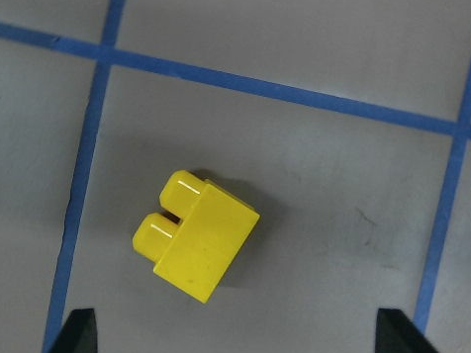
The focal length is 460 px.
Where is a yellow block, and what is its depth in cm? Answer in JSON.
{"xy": [191, 251], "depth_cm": 27.0}
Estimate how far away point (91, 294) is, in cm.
29.6
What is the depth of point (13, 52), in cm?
28.7
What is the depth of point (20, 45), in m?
0.287
